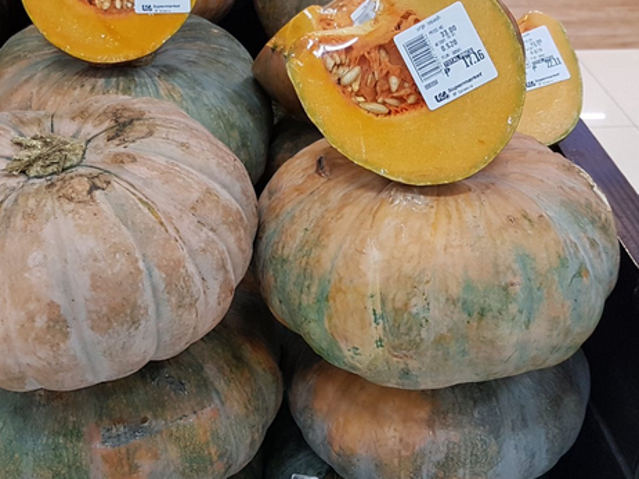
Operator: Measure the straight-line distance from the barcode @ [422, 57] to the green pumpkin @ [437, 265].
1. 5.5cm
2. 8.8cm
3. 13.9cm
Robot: 3
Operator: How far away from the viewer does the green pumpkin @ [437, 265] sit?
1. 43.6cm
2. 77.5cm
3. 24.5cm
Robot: 2
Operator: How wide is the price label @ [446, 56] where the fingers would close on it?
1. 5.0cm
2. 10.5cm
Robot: 1
